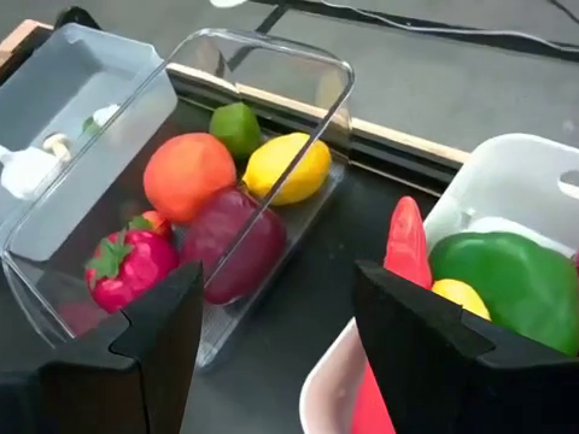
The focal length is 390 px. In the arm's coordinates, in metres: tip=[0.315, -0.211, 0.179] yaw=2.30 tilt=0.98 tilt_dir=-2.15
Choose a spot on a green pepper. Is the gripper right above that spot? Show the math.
Green pepper: pixel (521, 276)
Going straight down, the gripper lands at: (346, 362)
Offset right in the picture ≈ 0.087 m
Offset up in the picture ≈ 0.032 m
Picture right, in the arm's axes = (cos(yaw), sin(yaw)) = (cos(2.30), sin(2.30)) = (-0.666, 0.746)
Picture up, in the arm's axes = (-sin(yaw), cos(yaw)) = (-0.746, -0.666)
Move = offset right × picture right + offset up × picture up = 0.087 × (-0.666, 0.746) + 0.032 × (-0.746, -0.666) = (-0.082, 0.044) m
Goal = tip + move = (0.315, -0.211) + (-0.082, 0.044) = (0.233, -0.167) m
Length of the move = √((-0.082)² + 0.044²) = 0.093 m
Lined up (within 0.02 m)? 0.093 ≥ 0.02, so no
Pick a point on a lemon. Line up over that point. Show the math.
Lemon: pixel (274, 154)
Going straight down, the gripper lands at: (346, 362)
Offset right in the picture ≈ -0.037 m
Offset up in the picture ≈ 0.161 m
Picture right, in the arm's axes = (cos(yaw), sin(yaw)) = (cos(2.30), sin(2.30)) = (-0.666, 0.746)
Picture up, in the arm's axes = (-sin(yaw), cos(yaw)) = (-0.746, -0.666)
Move = offset right × picture right + offset up × picture up = -0.037 × (-0.666, 0.746) + 0.161 × (-0.746, -0.666) = (-0.095, -0.135) m
Goal = tip + move = (0.315, -0.211) + (-0.095, -0.135) = (0.220, -0.346) m
Length of the move = √((-0.095)² + (-0.135)²) = 0.165 m
Already lined up (within 0.02 m)? 0.165 ≥ 0.02, so no
